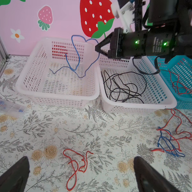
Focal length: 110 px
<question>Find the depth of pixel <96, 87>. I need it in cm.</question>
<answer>36.4 centimeters</answer>
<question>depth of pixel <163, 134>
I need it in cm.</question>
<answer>44.0 centimeters</answer>
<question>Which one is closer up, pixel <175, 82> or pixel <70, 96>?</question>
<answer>pixel <70, 96></answer>
